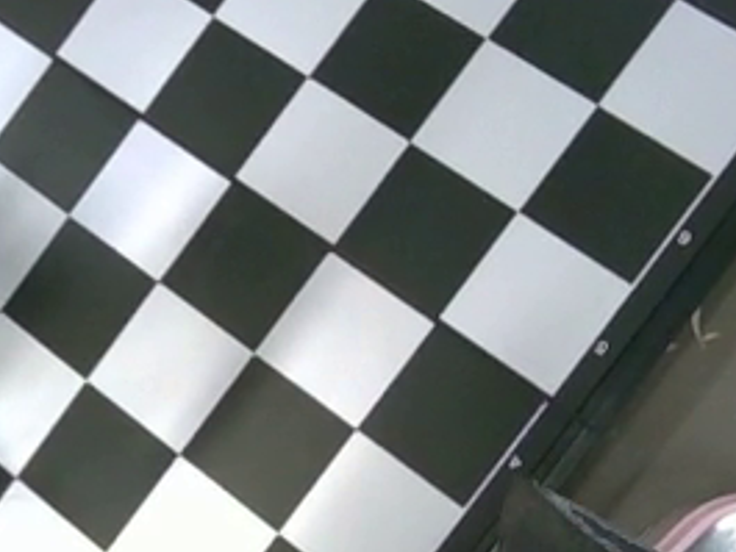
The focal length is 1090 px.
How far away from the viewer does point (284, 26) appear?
323 millimetres

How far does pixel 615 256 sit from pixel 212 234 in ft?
0.359

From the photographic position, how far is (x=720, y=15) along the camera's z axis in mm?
309

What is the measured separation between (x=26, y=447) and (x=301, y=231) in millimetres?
102

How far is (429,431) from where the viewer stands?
0.294 metres

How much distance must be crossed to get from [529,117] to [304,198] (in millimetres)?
64

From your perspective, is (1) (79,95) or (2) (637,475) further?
(1) (79,95)

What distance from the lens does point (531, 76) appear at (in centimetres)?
31.1

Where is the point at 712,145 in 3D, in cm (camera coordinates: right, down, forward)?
(8.8, -3.3, 30.2)

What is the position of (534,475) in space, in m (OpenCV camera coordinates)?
(0.042, 0.052, 0.288)

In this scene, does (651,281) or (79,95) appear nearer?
(651,281)

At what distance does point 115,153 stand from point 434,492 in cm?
13.5

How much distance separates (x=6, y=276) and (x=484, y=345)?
141 millimetres

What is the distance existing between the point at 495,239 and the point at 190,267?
85 millimetres

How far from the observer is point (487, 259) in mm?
302

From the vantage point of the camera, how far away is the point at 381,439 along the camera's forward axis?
295 mm

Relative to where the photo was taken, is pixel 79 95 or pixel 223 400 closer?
pixel 223 400

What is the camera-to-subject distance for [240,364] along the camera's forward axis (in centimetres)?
30.3

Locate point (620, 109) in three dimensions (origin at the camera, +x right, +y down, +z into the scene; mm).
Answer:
(66, -44, 307)

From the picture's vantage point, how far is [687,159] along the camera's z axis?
0.991 ft

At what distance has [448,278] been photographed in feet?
0.991
